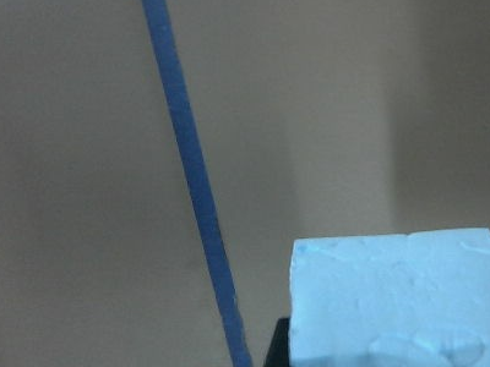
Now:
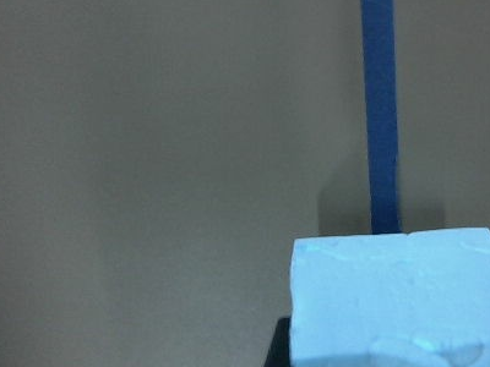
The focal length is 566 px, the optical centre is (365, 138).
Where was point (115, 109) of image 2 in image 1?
[19, 200]
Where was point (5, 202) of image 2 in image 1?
out of view
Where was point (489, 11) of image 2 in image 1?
[259, 104]
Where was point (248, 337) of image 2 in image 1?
[137, 354]
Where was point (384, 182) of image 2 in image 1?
[211, 231]
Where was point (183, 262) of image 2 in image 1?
[82, 304]
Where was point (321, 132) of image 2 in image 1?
[161, 200]
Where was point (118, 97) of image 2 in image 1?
[19, 191]
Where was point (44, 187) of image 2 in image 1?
out of view
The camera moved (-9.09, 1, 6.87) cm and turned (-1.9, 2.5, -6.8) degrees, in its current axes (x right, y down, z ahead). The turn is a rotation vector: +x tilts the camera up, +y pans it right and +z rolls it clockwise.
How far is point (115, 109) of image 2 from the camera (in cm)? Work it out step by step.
Match in image 1: (19, 200)
Lens distortion: small
With the camera's turn undone = (19, 200) rotated by (1.9, -2.5, 6.8) degrees = (-19, 139)
Disparity in x = -19 - 115 = -134 px
Pixels from centre = -19 - 365 = -384 px
Depth = (focal length * move right - pixels from centre * move ahead) / disparity = (566 * (-9.09) - (-384) * 6.87) / (-134) = (-5144.94 - (-2638.08)) / (-134) = -2506.86 / (-134) = 18.7 cm
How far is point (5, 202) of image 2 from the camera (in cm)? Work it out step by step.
Match in image 1: out of view, so can't triangulate
Depth by eye ~ 19.6 cm
